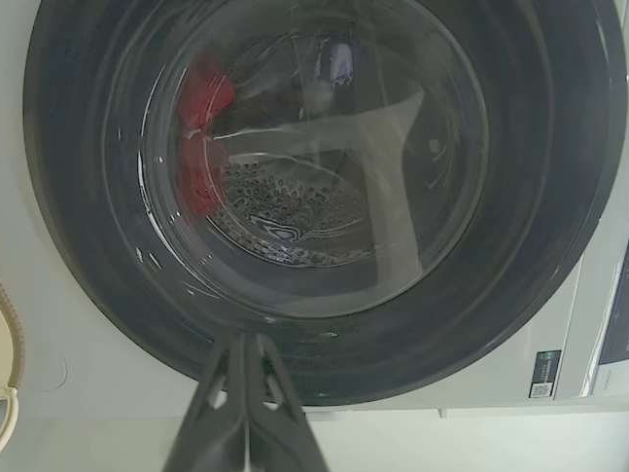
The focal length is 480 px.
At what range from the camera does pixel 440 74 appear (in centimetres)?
38.3

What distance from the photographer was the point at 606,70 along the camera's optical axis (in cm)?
32.4

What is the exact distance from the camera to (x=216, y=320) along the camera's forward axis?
17.87 inches

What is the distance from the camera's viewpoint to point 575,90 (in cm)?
33.3

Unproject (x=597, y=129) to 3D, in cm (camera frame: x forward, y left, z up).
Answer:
(34.0, -17.9, 6.6)

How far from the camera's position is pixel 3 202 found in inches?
15.26

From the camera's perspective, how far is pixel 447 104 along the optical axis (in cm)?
39.3

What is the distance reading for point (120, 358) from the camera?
46.6 centimetres

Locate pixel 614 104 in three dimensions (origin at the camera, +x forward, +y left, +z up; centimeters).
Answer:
(33.3, -18.5, 8.0)

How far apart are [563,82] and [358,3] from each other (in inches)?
5.79

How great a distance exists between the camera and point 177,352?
0.44 meters

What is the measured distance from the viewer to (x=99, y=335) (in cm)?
45.3

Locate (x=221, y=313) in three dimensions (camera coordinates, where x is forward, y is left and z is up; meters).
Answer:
(0.456, 0.091, -0.076)
